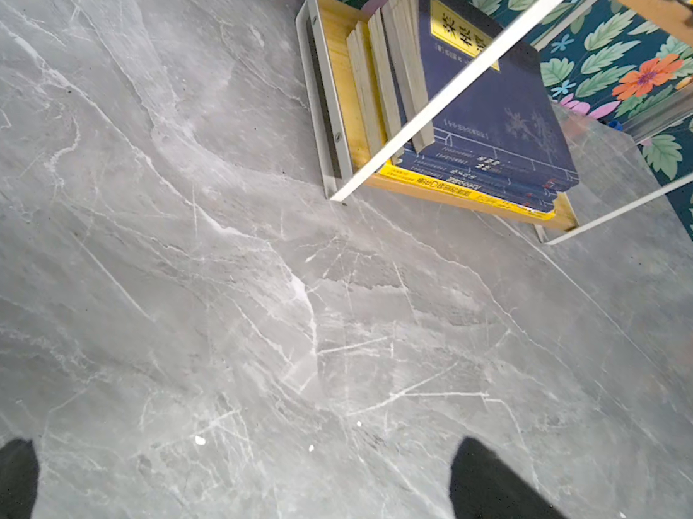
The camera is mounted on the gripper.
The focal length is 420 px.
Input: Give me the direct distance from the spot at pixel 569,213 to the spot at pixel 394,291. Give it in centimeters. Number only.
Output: 24.3
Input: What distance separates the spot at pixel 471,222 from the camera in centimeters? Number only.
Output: 45.7
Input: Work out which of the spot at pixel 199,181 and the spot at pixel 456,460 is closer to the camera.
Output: spot at pixel 456,460
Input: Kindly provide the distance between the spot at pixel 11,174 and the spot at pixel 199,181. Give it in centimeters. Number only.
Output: 11.6
